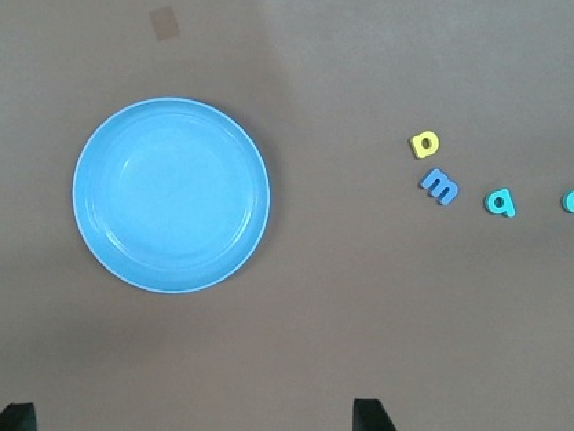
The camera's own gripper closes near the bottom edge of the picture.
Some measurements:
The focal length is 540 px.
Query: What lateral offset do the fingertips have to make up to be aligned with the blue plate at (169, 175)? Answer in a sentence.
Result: With respect to the gripper tips, the lateral displacement of the blue plate at (169, 175) is 5.4 centimetres left.
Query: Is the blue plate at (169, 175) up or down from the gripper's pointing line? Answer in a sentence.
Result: For pointing at the blue plate at (169, 175), the required vertical shift in the end effector's frame is up.
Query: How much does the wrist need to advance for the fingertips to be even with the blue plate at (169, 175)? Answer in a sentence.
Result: The along-axis distance from the fingertips to the blue plate at (169, 175) works out to 39.4 centimetres.
